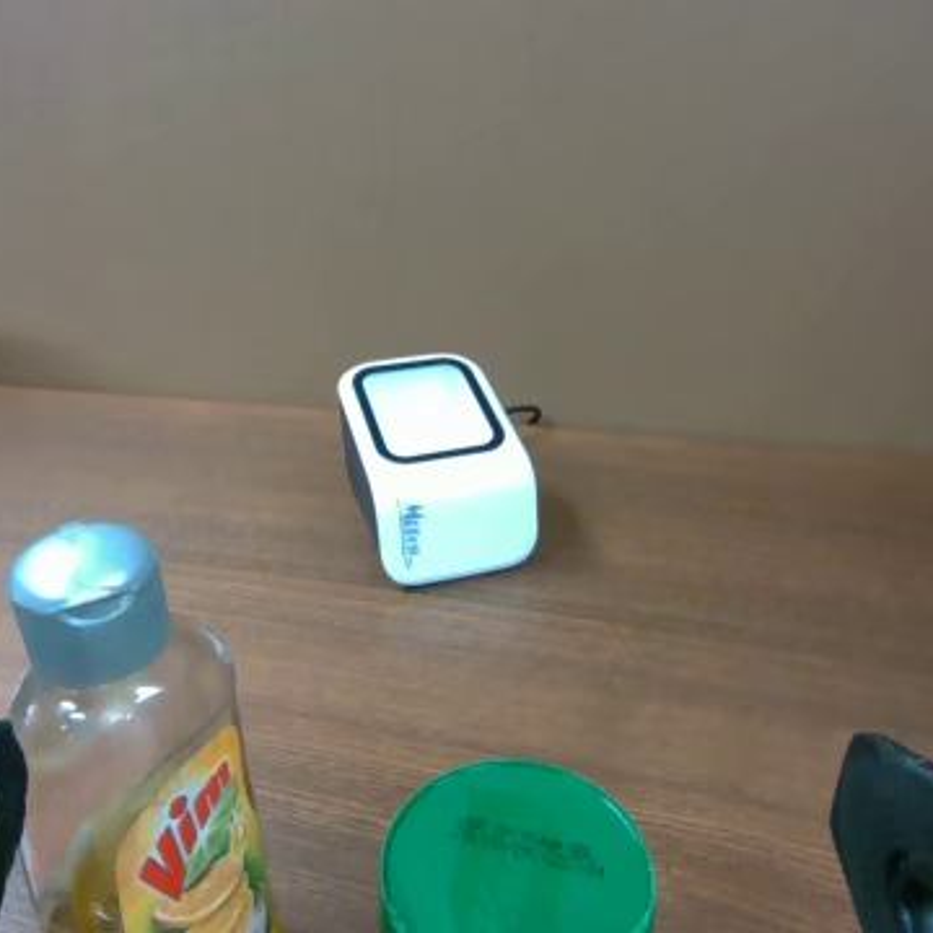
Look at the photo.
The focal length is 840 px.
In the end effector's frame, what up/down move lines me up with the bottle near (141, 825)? 8.3 cm down.
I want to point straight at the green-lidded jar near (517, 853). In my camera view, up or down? Down.
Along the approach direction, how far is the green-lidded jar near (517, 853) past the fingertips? 7.4 cm.
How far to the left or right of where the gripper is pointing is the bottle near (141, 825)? 6.6 cm to the left.
